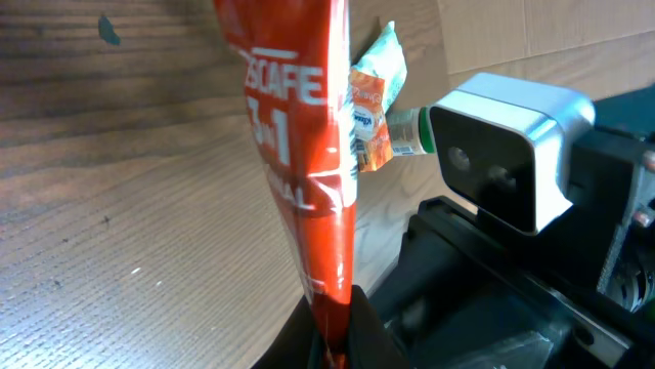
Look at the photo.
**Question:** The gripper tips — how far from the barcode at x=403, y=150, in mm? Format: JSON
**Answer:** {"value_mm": 399}

